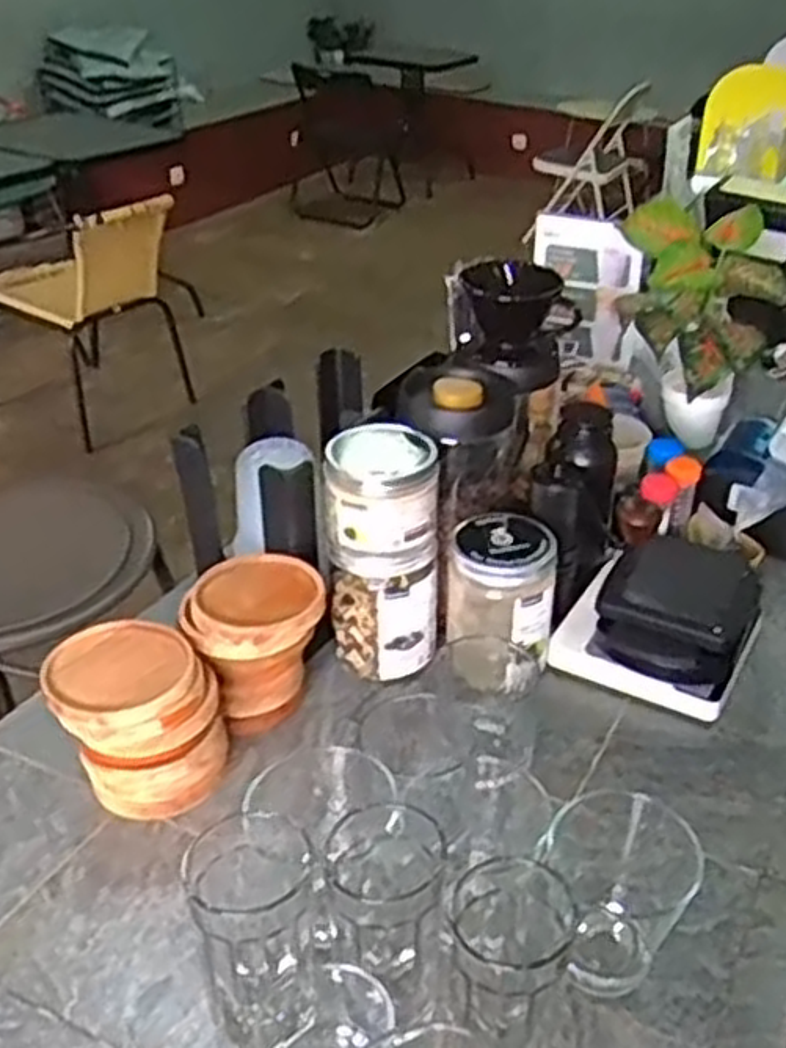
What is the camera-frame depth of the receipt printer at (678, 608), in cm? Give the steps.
Edge pixels: (606, 575), (750, 635)
Actual span across the line of sight ~ 14.2 cm
Apparent span = sqrt((750 - 606)**2 + (635 - 575)**2) = 156 px
Focal length ~ 1010 px
Distance from the camera = focal length * actual span / apparent span = 1010 * 14.2 / 156 = 91.9 cm
